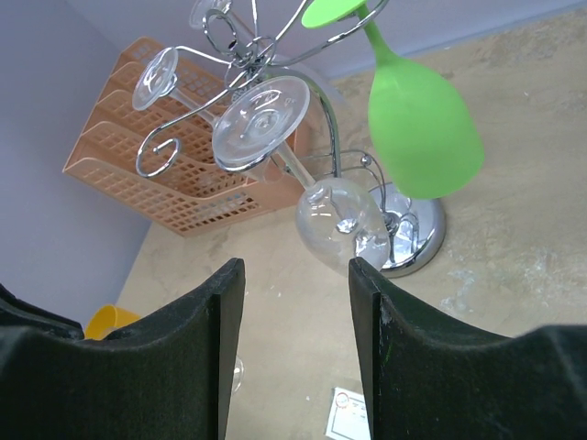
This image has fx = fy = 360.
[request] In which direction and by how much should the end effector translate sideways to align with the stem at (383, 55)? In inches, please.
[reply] Right 2.4 in
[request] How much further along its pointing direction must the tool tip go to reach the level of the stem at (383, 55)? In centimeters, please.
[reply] Approximately 17.1 cm
